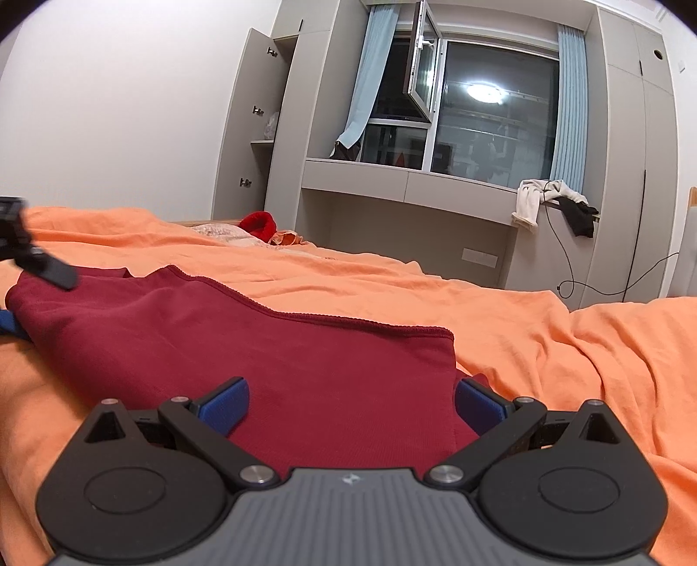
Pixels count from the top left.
Which is closest to the camera between the spot at pixel (456, 168) and the spot at pixel (180, 209)?
the spot at pixel (180, 209)
What's the camera depth reading for the spot at pixel (367, 85)? Write numbers in words.
two hundred nine centimetres
So which is further, the spot at pixel (400, 112) or the spot at pixel (329, 49)?
the spot at pixel (400, 112)
Check whether the distance from the camera to the spot at pixel (319, 196) is below 100 centimetres. Answer yes or no.
no
Report the depth value at the spot at pixel (347, 170). Write numbers in words.
one hundred ninety centimetres
What is the direct line distance between the spot at pixel (367, 85) and the spot at pixel (347, 170)? Write numbers in words.
eighty-nine centimetres
What's the spatial distance between the spot at pixel (329, 49) and the spot at pixel (319, 196)? Write numbers in words.
one hundred fourteen centimetres
